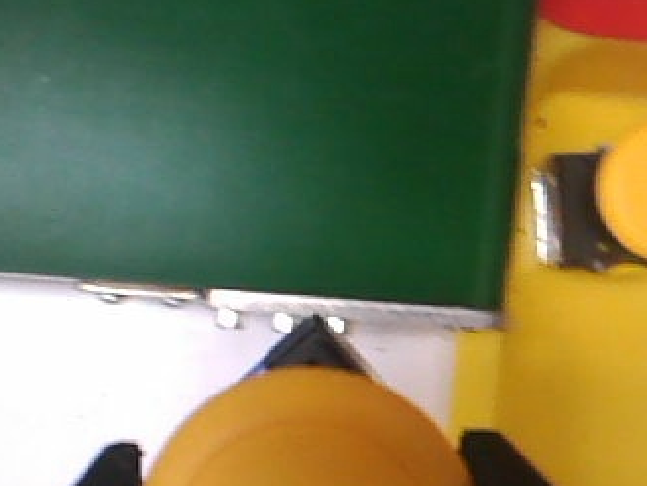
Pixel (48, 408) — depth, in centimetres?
around 30.4 centimetres
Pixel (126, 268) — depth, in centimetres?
around 24.0 centimetres
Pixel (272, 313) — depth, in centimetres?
around 24.6 centimetres
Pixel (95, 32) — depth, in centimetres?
around 24.3 centimetres
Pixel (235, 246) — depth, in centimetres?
around 24.3 centimetres
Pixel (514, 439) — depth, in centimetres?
around 31.5 centimetres
